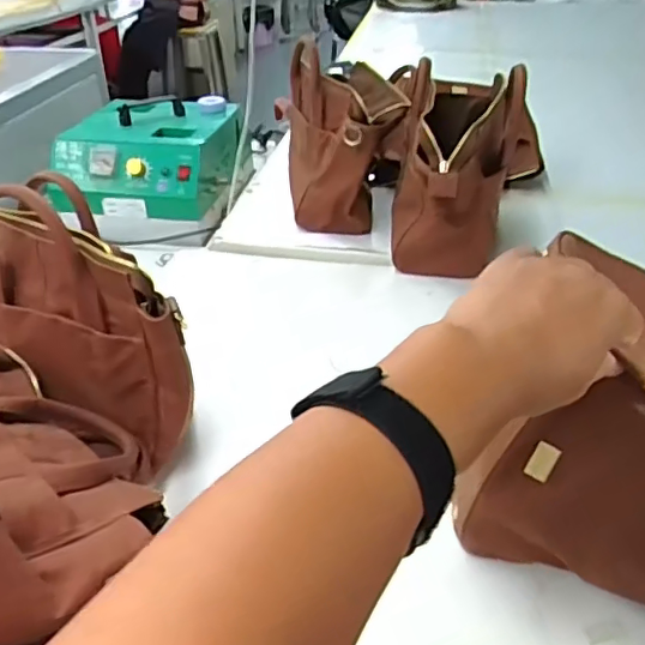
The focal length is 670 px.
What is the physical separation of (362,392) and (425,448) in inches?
1.30

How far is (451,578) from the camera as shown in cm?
51.8

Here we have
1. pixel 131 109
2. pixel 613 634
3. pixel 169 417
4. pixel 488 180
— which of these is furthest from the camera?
pixel 131 109

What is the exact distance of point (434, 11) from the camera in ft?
8.435

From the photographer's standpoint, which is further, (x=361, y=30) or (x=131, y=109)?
(x=361, y=30)

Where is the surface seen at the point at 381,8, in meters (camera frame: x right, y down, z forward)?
(0.239, -1.261, 2.687)

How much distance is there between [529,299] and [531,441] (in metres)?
0.158

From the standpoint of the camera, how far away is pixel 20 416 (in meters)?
0.551

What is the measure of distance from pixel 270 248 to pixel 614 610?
0.625m

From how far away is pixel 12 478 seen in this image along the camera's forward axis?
44.7 centimetres

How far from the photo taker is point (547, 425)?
453mm

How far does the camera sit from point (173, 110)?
1.378 meters

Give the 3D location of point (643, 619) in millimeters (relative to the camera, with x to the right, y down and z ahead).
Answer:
(231, 213, 480)

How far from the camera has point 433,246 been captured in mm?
854

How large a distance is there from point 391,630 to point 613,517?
175 millimetres

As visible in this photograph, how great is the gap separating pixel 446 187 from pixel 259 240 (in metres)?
0.296

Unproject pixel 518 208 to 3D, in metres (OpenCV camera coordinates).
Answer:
(0.311, -0.182, 1.059)

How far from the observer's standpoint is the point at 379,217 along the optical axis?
3.581 feet

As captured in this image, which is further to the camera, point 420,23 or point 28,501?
point 420,23

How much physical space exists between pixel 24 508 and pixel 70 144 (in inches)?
40.40

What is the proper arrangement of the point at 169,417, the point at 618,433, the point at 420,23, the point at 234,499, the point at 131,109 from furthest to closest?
the point at 420,23, the point at 131,109, the point at 169,417, the point at 618,433, the point at 234,499

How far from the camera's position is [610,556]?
46.1 cm
